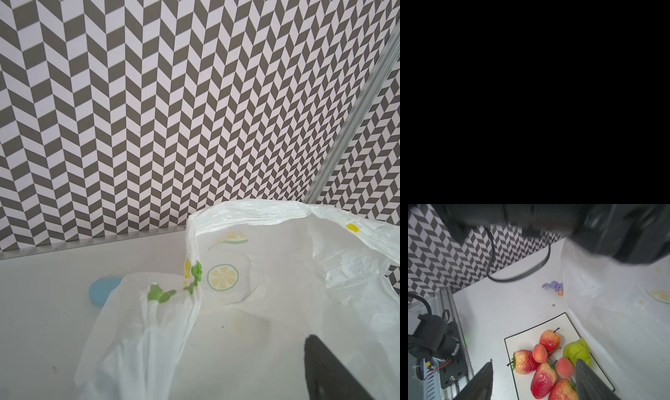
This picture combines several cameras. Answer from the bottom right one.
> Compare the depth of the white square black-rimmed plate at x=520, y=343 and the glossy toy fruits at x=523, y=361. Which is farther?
the white square black-rimmed plate
